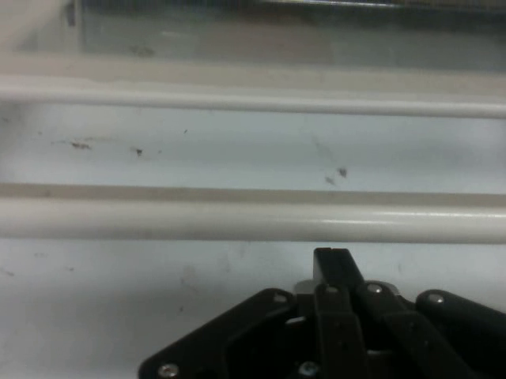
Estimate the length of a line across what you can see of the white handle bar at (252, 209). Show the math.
True span ≈ 1.8 cm
Edge pixels: (252, 240), (253, 190)
Span in the image = √((253 − 252)² + (240 − 190)²) = 50 px
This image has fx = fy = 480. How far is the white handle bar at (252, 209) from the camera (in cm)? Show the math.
Depth = focal length × true span / span in the image = 480 × 1.8 / 50 = 17.3 cm
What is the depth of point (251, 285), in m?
0.27
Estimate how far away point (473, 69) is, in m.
0.34
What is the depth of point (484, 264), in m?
0.28
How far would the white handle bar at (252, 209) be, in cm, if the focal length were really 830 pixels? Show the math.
Depth = focal length × true span / span in the image = 830 × 1.8 / 50 = 29.9 cm
